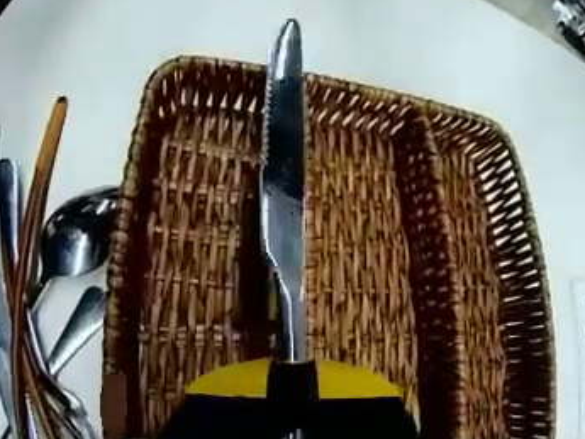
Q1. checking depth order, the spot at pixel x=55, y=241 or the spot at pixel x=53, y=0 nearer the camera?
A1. The spot at pixel x=55, y=241.

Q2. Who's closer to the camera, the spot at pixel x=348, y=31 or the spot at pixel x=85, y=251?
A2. The spot at pixel x=85, y=251.

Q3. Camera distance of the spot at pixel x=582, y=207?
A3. 32.4 cm.

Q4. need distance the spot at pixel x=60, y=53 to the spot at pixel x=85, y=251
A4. 17.1 cm.

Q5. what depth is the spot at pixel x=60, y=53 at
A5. 21.8 cm.

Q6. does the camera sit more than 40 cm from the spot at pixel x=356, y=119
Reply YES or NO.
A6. NO.

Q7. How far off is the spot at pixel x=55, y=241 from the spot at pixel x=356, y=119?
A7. 20.5 cm.

